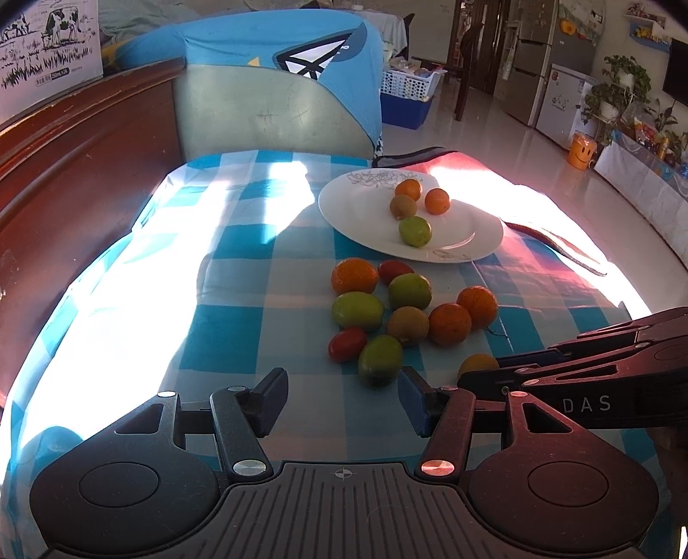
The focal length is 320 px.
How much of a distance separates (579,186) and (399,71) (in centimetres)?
130.2

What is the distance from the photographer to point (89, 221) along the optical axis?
235 millimetres

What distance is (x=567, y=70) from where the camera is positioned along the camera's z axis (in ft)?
5.622

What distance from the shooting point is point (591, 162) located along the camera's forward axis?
5.833ft

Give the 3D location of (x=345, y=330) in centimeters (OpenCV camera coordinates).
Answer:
(0.0, 2.2, 21.0)

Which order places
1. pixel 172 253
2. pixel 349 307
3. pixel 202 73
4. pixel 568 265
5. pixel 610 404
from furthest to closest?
1. pixel 202 73
2. pixel 568 265
3. pixel 172 253
4. pixel 349 307
5. pixel 610 404

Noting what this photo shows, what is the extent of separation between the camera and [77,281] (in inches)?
8.60

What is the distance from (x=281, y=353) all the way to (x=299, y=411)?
0.044 metres

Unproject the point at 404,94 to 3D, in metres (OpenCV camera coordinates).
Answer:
(0.333, -1.137, 1.520)

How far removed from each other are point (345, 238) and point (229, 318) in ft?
0.453

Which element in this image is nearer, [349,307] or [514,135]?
[349,307]

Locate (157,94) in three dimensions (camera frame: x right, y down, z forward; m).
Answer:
(-0.247, -0.267, 0.305)

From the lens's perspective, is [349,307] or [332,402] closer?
[332,402]

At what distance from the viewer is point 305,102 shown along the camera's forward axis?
404 mm

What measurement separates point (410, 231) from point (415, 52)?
177.27 inches

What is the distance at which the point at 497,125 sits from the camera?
2179 millimetres

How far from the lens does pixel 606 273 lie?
0.309m

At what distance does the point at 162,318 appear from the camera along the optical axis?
0.733ft

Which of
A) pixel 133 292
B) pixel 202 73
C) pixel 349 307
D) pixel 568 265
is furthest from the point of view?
pixel 202 73

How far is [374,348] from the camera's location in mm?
191

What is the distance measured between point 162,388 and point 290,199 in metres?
0.252

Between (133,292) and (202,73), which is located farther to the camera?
(202,73)

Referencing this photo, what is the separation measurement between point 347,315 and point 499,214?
10.72 inches
